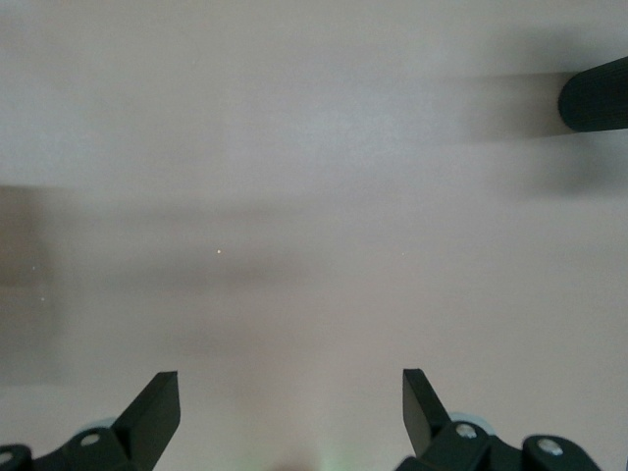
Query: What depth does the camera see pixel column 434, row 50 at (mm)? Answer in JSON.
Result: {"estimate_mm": 592}
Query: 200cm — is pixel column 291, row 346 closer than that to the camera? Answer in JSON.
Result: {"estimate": true}
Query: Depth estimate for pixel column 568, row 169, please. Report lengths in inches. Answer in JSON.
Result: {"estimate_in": 25.0}
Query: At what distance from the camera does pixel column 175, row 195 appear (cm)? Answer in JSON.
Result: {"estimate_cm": 62.2}
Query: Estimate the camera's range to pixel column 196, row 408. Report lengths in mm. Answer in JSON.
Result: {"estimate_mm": 697}
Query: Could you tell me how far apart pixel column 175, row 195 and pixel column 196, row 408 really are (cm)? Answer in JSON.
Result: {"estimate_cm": 39.3}
